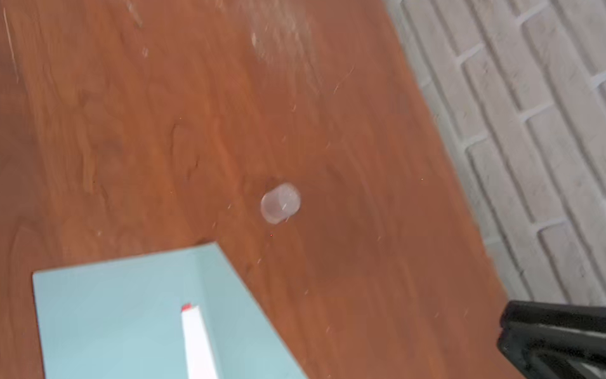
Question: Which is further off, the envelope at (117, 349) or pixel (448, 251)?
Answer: pixel (448, 251)

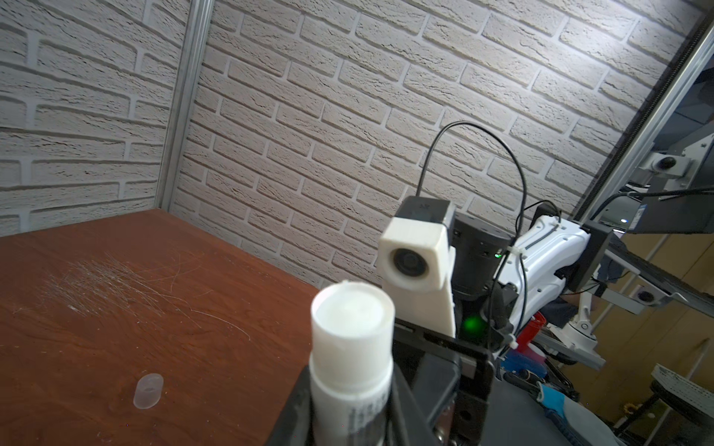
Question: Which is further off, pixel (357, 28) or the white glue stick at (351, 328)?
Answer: pixel (357, 28)

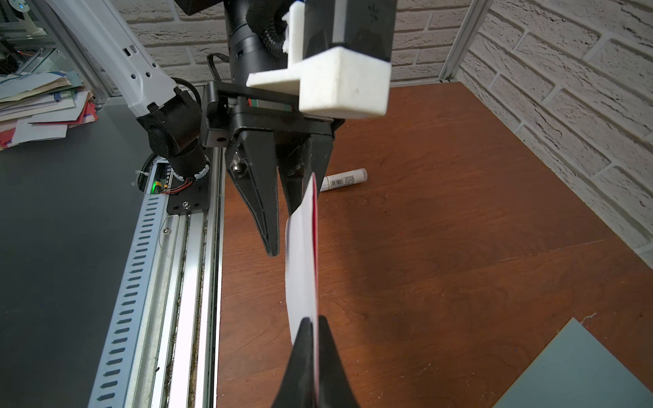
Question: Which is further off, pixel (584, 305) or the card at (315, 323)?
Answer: pixel (584, 305)

